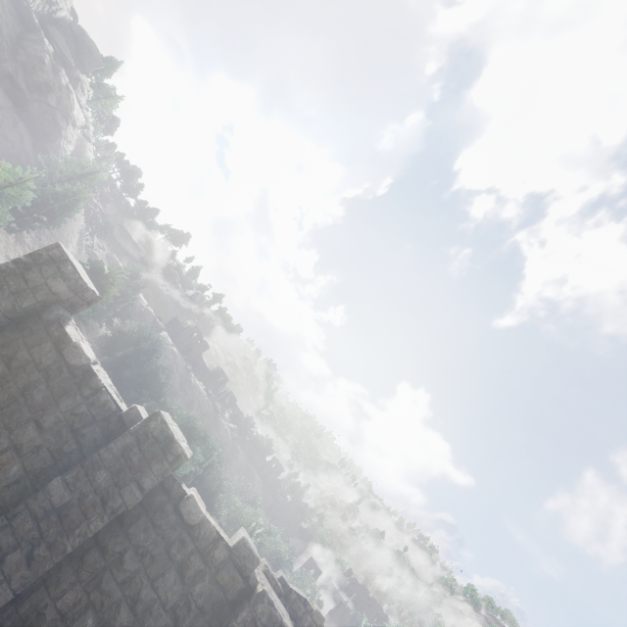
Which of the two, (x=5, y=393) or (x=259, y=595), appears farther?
(x=5, y=393)

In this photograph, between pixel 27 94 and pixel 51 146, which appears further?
pixel 51 146

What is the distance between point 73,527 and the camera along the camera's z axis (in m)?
5.97

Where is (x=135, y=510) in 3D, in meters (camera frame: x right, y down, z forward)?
(-3.74, 4.16, 6.60)

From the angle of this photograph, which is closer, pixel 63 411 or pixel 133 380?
pixel 63 411

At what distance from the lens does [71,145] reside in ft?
169

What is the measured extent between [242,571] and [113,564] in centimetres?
255

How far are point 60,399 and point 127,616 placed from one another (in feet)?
14.9

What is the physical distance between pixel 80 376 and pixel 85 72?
3204 inches

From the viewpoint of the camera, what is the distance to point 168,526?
262 inches

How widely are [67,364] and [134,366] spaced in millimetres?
40794

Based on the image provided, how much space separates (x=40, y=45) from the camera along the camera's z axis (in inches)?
1708

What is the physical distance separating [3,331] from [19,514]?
3.95m

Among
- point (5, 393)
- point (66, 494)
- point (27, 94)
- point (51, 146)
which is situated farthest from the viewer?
point (51, 146)

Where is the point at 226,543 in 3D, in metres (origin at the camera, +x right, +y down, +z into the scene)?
(-1.88, 4.98, 6.80)

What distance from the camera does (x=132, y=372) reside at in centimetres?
4638

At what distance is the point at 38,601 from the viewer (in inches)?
228

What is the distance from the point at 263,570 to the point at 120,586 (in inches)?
123

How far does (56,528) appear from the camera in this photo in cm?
590

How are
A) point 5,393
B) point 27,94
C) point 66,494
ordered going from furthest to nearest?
point 27,94 → point 5,393 → point 66,494

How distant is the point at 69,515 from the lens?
6.01 metres

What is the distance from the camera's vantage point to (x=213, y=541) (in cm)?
675

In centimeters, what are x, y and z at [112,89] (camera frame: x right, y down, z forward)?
(-5129, -5704, 7988)
